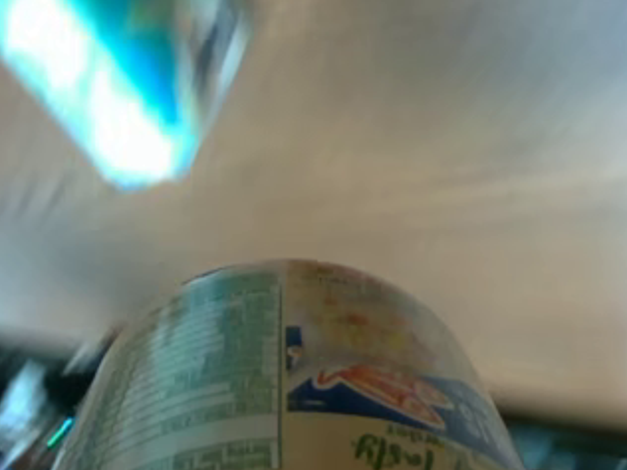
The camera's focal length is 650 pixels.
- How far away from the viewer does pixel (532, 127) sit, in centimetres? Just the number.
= 17.6
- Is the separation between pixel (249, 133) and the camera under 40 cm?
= yes
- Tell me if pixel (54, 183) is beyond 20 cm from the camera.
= yes
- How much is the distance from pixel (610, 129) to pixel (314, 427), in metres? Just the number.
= 0.135
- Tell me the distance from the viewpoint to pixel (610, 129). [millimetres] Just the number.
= 167
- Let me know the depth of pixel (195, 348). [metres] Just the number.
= 0.081
